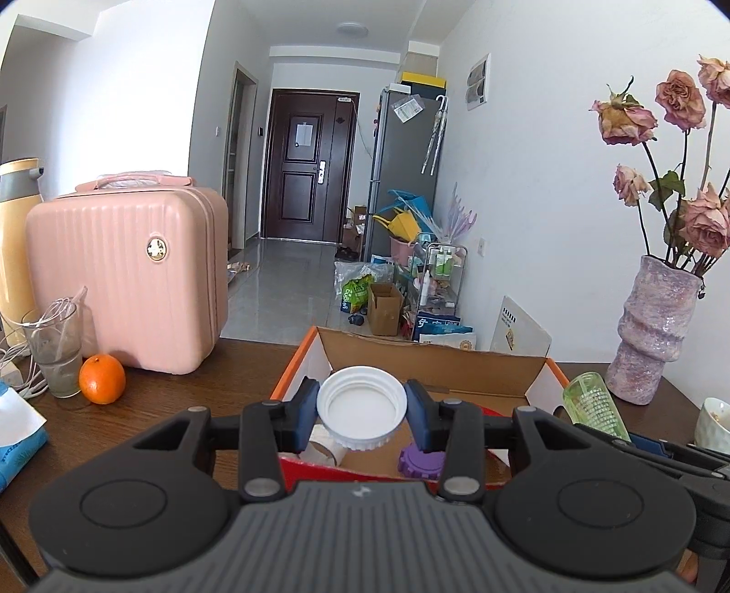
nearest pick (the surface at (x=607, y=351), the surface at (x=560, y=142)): surface at (x=607, y=351)
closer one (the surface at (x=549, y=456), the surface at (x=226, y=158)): surface at (x=549, y=456)
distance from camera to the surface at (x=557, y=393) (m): 0.368
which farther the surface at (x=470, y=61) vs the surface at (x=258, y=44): surface at (x=258, y=44)
